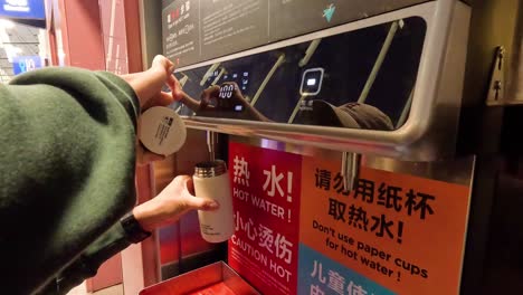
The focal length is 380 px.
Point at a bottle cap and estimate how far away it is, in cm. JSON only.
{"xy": [162, 130], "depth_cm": 55.8}
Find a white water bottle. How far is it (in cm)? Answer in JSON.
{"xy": [219, 193], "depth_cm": 64.7}
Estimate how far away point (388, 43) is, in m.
0.318
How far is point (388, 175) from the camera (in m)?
0.520
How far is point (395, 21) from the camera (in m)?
0.319
